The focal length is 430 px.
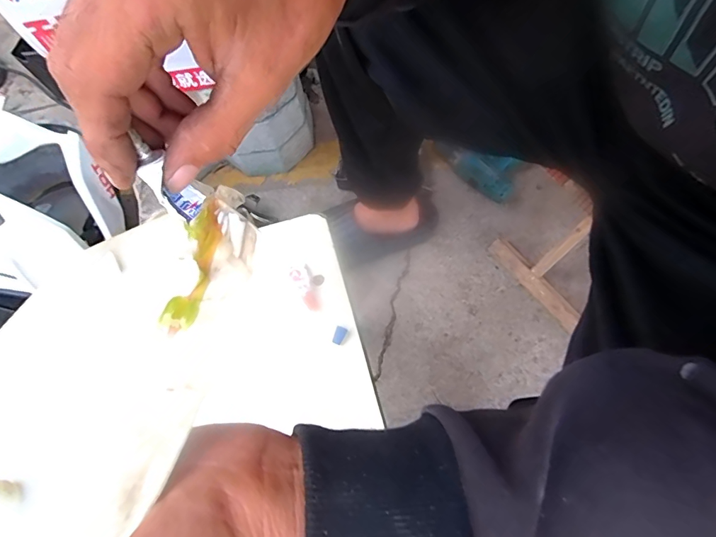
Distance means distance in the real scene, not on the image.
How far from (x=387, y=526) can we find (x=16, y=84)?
4.445 feet

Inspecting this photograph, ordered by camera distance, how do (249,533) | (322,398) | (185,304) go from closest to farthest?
(249,533), (185,304), (322,398)

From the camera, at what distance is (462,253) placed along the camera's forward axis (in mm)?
803

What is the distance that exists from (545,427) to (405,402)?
0.569m

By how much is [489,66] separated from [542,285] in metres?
0.444

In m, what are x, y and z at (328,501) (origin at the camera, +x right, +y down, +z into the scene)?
(-0.009, 0.073, 0.135)

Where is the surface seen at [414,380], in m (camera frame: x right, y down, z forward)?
(0.097, 0.188, 0.723)

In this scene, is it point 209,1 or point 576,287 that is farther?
point 576,287

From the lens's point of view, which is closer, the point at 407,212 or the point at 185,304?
the point at 185,304

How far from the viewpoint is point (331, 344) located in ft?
1.307

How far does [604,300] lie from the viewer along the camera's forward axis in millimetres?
343

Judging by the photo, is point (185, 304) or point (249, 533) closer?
point (249, 533)

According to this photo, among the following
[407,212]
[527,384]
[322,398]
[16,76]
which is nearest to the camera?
[322,398]

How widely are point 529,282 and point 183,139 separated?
674 millimetres

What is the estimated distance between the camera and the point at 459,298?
0.768 metres

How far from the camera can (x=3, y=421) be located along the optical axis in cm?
14.6

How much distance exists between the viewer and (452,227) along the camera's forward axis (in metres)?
0.822

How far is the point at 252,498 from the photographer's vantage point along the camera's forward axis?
0.428 feet

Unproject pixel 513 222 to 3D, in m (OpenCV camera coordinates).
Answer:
(0.299, -0.089, 0.822)

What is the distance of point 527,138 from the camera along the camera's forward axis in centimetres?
41.4

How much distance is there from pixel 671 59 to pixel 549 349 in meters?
0.551

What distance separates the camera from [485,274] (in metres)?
0.784

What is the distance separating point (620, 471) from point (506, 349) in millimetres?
595
